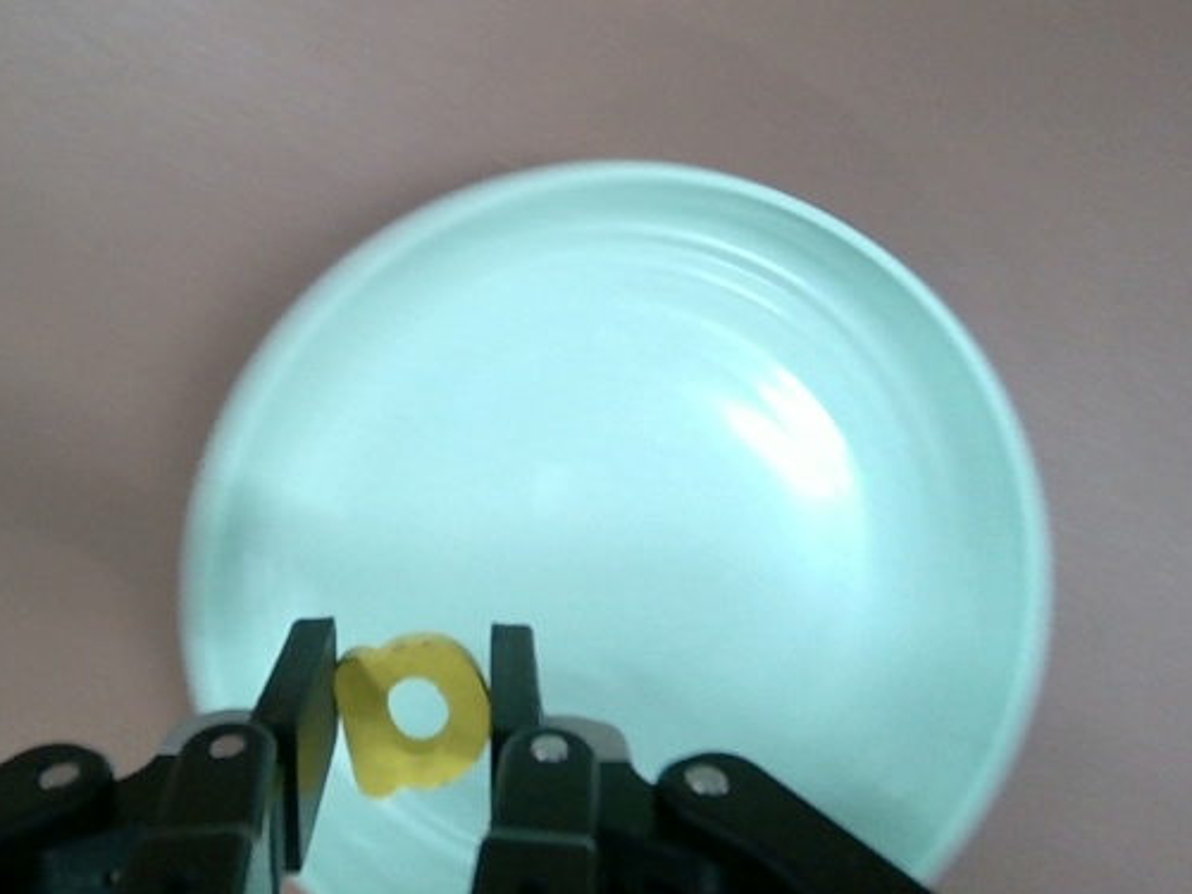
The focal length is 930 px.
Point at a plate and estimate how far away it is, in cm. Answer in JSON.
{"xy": [640, 413], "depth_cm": 23.2}
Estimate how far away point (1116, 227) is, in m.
0.24
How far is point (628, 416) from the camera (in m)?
0.23
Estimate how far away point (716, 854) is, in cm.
10.0
